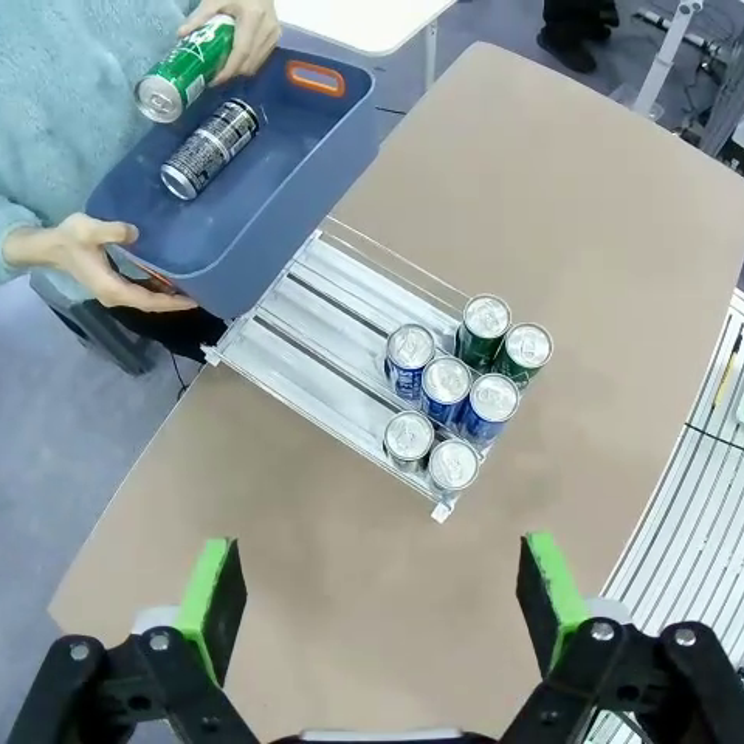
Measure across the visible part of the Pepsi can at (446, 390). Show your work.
True span ≈ 4.7 cm
Edges: (421, 380), (464, 398)
Span in the image = √((464 - 421)² + (398 - 380)²) = 47 px
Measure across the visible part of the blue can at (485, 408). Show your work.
True span ≈ 4.6 cm
Edges: (467, 399), (507, 419)
Span in the image = √((507 - 467)² + (419 - 399)²) = 45 px
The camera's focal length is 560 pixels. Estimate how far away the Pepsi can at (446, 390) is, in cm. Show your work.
Depth = focal length × true span / span in the image = 560 × 4.7 / 47 = 56.0 cm
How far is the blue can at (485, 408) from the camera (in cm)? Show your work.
Depth = focal length × true span / span in the image = 560 × 4.6 / 45 = 57.2 cm
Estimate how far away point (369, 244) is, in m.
0.77
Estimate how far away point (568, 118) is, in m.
0.84
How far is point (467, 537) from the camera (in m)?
0.66
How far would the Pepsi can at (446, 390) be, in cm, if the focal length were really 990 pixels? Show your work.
Depth = focal length × true span / span in the image = 990 × 4.7 / 47 = 99.0 cm
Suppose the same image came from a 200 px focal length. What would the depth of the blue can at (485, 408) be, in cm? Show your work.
Depth = focal length × true span / span in the image = 200 × 4.6 / 45 = 20.4 cm
